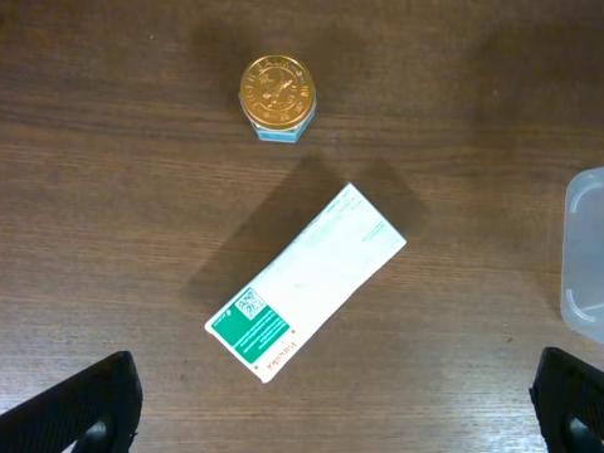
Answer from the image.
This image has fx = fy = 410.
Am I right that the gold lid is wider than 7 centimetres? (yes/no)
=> No.
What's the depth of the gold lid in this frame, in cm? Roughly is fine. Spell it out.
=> Twenty-two centimetres.
